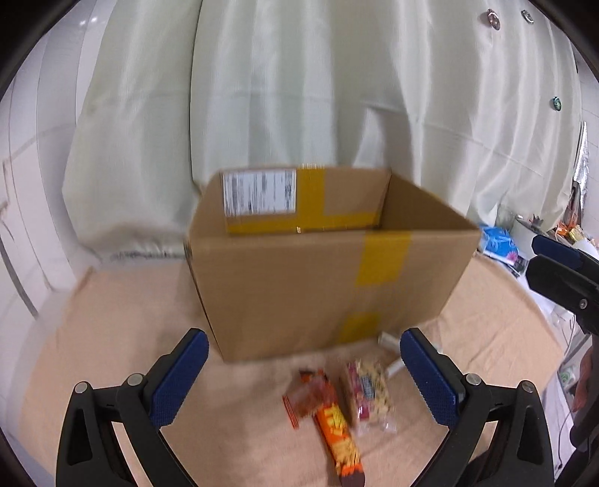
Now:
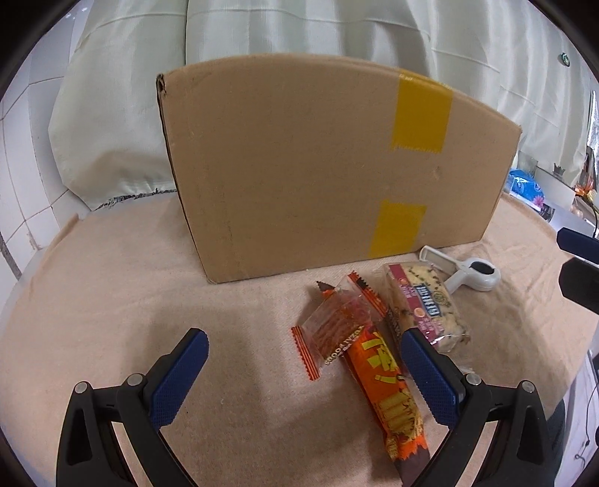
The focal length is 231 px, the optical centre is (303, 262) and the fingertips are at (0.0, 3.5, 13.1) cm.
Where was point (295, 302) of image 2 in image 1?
[285, 380]
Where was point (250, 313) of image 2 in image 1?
[253, 385]
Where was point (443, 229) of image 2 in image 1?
[402, 317]
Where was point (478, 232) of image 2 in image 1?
[435, 312]
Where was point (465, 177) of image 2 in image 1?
[419, 288]
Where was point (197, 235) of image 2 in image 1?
[215, 327]
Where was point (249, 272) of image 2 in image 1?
[254, 355]
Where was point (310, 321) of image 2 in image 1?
[294, 394]
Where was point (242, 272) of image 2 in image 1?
[248, 357]
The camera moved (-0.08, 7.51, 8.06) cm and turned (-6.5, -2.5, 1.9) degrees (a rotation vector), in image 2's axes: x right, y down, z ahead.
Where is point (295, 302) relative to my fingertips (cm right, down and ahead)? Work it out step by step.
Match in image 1: (285, 380)
Lens distortion: too large to triangulate
Depth by eye ≈ 16.9 cm
Right of the camera = (x − centre x) × depth ÷ focal length = (295 − 303) × 16.9 ÷ 231 = -0.6 cm
Down from the camera = (y − centre y) × depth ÷ focal length = (302 − 262) × 16.9 ÷ 231 = 2.9 cm
From the fingertips = (right, down, depth) − fingertips = (-0.6, 2.9, 16.9) − (0.0, 3.5, 13.1) = (-0.6, -0.6, 3.8) cm
Is that point where the fingertips would close? no
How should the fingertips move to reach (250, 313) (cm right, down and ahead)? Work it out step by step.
Match in image 1: (253, 385)
Lens distortion: too large to triangulate
Depth by eye ≈ 16.1 cm
Right of the camera ≈ -3.9 cm
Down from the camera ≈ 3.7 cm
From the fingertips = (right, down, depth) − fingertips = (-3.9, 3.7, 16.1) − (0.0, 3.5, 13.1) = (-3.9, 0.2, 3.0) cm
Is that point where the fingertips would close? no
